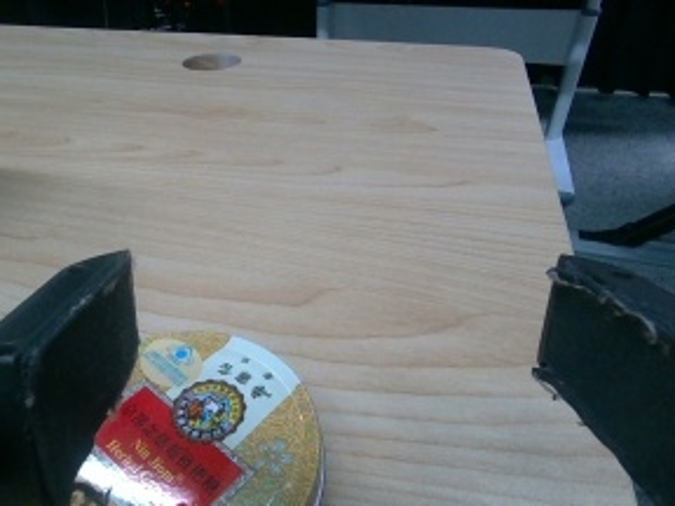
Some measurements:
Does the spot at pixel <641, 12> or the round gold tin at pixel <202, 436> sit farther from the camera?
the spot at pixel <641, 12>

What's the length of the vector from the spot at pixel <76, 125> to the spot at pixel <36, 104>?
5.8 centimeters

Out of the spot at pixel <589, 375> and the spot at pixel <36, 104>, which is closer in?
the spot at pixel <589, 375>

